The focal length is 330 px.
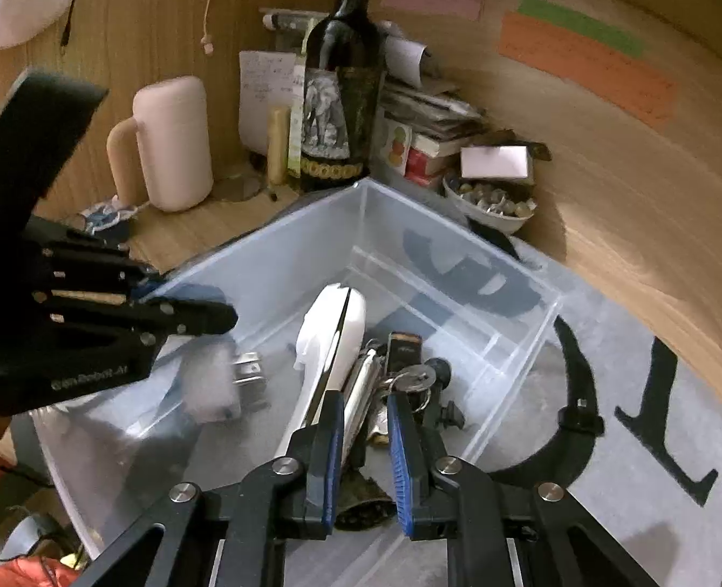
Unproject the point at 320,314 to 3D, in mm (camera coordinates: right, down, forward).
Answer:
(-23, 12, 190)

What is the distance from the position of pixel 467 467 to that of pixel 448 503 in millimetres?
12

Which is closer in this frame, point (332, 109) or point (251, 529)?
point (251, 529)

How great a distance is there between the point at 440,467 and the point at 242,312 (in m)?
0.167

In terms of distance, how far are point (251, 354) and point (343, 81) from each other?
23.5cm

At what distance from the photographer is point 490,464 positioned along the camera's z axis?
175mm

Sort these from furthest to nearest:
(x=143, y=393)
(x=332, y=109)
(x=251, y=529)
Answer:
(x=332, y=109) > (x=143, y=393) > (x=251, y=529)

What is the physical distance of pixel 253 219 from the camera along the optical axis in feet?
1.133

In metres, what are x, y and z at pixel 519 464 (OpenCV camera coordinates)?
(0.102, 0.107, 0.175)

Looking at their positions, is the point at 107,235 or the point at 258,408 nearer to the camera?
the point at 258,408

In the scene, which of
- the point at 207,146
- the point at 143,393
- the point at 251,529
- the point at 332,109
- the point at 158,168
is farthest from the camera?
the point at 207,146

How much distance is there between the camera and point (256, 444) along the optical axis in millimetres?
170

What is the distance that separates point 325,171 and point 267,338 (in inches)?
7.01

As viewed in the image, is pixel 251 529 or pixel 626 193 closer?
pixel 251 529

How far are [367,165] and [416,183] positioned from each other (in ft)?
0.187

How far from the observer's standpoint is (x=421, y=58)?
0.257 meters

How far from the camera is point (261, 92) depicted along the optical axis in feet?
1.171

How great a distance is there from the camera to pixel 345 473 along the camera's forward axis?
14.9 centimetres

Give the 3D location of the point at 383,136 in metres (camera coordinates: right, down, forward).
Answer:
(0.024, -0.173, 0.339)

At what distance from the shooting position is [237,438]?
171 millimetres

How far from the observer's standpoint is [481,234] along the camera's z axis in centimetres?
32.1

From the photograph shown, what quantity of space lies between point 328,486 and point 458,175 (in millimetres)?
343

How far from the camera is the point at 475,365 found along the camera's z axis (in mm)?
226
